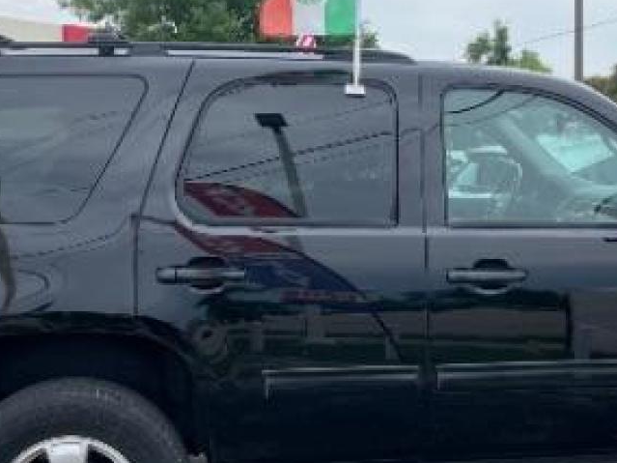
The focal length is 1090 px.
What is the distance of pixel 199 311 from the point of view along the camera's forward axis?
12.3 ft

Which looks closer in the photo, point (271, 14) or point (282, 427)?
point (282, 427)

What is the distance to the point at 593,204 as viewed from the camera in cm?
402

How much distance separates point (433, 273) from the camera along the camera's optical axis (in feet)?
12.5

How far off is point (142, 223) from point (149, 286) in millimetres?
219

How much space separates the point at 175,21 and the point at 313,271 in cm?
1810

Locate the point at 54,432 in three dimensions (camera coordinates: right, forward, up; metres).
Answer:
(-0.85, 3.70, -0.68)

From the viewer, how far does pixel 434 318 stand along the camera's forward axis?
12.5 ft

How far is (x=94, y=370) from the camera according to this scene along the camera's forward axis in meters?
3.94

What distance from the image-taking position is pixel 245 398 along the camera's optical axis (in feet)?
12.4

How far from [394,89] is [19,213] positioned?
4.56 ft

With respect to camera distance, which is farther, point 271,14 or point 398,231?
point 271,14

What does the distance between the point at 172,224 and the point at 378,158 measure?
2.54 feet

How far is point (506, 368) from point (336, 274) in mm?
703

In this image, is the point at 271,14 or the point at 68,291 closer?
the point at 68,291

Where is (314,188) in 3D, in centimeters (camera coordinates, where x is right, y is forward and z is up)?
(2, 390, 15)

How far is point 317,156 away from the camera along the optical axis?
12.9 ft

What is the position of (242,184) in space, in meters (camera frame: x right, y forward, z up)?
(-0.23, 3.88, 0.17)

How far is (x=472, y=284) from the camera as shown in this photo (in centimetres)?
381

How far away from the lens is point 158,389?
398 cm

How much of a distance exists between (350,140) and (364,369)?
826 mm
